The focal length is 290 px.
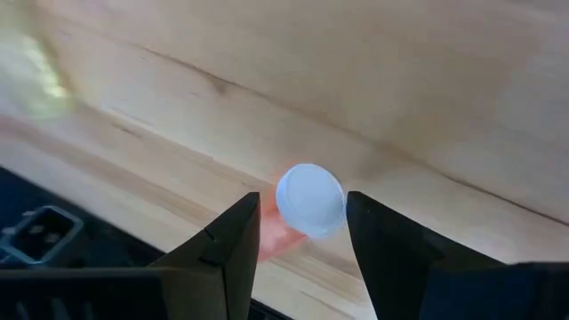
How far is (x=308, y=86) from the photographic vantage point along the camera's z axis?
9.5 cm

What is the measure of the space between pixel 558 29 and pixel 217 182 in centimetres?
13.7

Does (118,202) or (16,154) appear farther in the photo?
(16,154)

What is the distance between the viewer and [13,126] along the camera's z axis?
0.709 ft

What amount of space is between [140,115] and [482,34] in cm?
14.1

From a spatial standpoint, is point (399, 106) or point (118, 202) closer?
point (399, 106)

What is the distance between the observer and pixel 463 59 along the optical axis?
7.2 cm

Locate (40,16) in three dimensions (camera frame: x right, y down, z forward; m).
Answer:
(-0.108, -0.063, 0.127)

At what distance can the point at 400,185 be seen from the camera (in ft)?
0.34

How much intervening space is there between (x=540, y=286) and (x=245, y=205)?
7.0cm

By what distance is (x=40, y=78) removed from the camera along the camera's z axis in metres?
0.16

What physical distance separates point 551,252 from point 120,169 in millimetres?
221

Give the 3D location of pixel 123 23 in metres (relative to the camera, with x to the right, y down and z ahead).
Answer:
(-0.062, -0.052, 0.110)

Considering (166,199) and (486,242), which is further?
(166,199)

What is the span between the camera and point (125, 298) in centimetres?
3.4

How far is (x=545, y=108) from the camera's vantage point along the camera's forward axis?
0.07 m

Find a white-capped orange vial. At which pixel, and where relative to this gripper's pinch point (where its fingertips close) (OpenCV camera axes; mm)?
(307,203), offset (-1, -1, -2)

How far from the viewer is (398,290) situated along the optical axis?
7.2 cm
